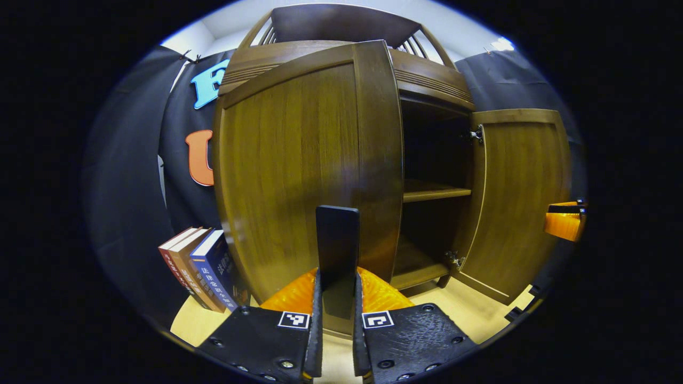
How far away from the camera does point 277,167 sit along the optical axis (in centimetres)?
17.1

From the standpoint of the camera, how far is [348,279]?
0.115 metres

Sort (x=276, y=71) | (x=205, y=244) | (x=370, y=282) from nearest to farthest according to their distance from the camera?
(x=370, y=282), (x=276, y=71), (x=205, y=244)

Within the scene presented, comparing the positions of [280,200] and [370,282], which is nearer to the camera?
[370,282]

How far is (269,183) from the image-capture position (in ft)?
0.586

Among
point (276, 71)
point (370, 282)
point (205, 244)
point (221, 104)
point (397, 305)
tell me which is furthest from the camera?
point (205, 244)

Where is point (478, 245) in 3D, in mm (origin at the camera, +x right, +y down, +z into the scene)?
(329, 137, 290)

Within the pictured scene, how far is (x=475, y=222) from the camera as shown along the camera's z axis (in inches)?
11.97

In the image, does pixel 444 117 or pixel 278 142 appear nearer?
pixel 278 142

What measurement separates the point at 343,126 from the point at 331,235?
10.7cm

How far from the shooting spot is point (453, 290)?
1.165ft

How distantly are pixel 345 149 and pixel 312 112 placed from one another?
0.055 metres

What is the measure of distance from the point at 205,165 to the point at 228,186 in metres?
0.531

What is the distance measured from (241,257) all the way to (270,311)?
21.0 cm

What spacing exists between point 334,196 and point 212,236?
1.182 feet

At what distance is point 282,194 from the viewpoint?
0.581 feet

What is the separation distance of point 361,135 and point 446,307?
19.78 inches

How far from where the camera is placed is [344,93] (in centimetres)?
13.4

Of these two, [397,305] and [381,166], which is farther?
[381,166]

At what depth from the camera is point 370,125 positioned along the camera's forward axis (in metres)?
0.138

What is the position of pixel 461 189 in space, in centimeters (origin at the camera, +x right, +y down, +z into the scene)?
(28.3, -1.5, 32.4)

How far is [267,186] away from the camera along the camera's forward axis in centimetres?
18.0

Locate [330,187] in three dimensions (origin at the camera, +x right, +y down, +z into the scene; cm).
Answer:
(-1.0, -0.8, 16.1)
